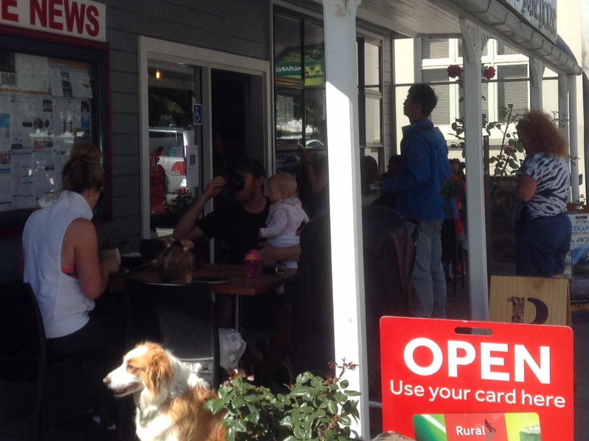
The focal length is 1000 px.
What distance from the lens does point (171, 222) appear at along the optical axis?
7280mm

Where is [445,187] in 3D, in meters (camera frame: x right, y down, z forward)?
(1.08, -0.25, 7.33)

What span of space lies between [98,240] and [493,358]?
107 inches

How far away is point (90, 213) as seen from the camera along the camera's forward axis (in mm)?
4839

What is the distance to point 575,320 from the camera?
30.2 ft

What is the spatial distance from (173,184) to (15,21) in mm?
2378

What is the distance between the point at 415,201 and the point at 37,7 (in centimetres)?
317

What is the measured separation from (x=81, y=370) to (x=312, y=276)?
6.37ft

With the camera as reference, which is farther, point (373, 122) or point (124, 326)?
point (373, 122)

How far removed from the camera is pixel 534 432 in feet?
12.3

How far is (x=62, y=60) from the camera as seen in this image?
5.68 m

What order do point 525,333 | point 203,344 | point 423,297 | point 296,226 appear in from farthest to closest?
point 423,297
point 296,226
point 203,344
point 525,333

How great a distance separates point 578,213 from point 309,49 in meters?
2.99

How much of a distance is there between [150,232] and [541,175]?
273 cm

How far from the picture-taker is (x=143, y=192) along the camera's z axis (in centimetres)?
669

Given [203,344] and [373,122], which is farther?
[373,122]

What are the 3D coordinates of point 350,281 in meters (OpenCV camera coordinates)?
(0.22, 0.23, 3.94)

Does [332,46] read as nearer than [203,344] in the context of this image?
Yes

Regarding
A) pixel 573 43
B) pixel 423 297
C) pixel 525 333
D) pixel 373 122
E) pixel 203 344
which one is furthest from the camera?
pixel 573 43

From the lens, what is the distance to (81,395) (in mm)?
6093

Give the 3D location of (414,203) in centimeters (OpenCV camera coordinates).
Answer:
(86, -13, 729)

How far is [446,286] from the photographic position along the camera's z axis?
894 centimetres

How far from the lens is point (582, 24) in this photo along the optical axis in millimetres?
14825
